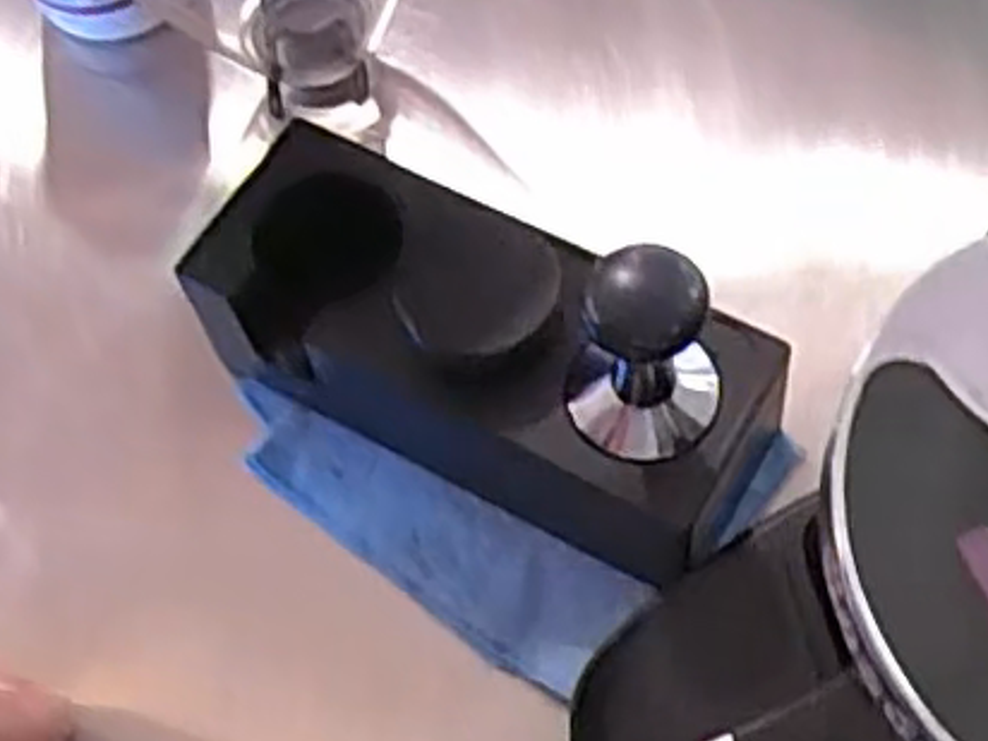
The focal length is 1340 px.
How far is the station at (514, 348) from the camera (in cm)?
54.0
